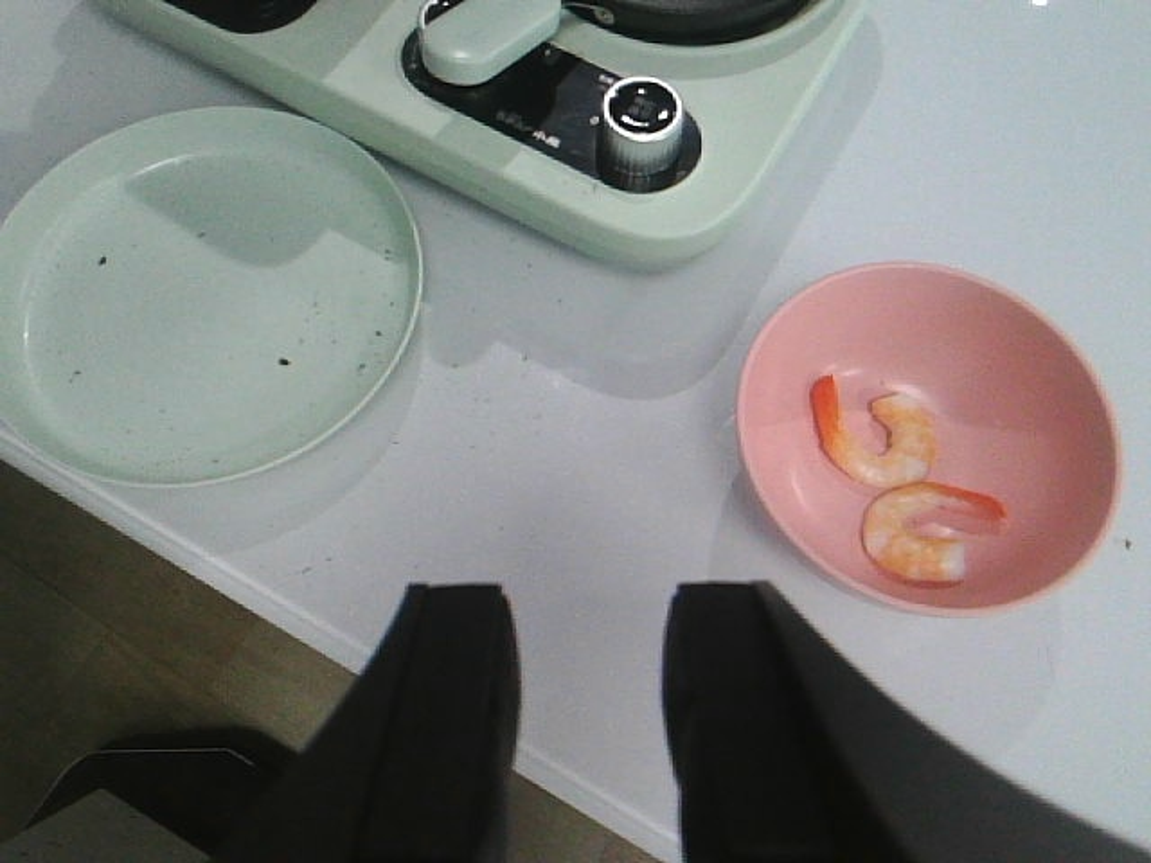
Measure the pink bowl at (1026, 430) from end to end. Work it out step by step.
Physical size ≈ 13.2 cm
Endpoints: (781, 309), (1073, 568)
Size in the image = √((1073 - 781)² + (568 - 309)²) = 390 px
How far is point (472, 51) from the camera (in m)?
0.324
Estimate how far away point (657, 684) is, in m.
0.336
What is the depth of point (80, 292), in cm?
39.2
